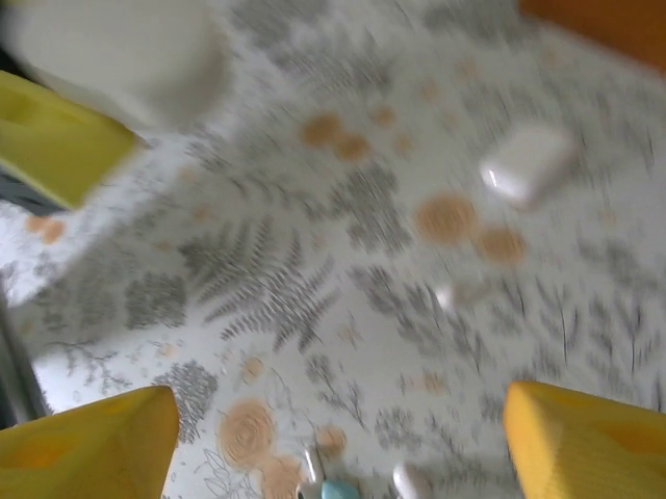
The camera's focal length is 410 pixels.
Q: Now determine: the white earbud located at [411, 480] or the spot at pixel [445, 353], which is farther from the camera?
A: spot at pixel [445, 353]
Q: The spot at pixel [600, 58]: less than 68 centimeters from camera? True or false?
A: true
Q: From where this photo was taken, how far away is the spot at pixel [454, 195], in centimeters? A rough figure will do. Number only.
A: 29
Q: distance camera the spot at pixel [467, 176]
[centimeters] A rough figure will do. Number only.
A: 29
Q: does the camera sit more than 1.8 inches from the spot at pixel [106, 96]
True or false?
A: true
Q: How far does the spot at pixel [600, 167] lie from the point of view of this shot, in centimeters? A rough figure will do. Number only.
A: 26
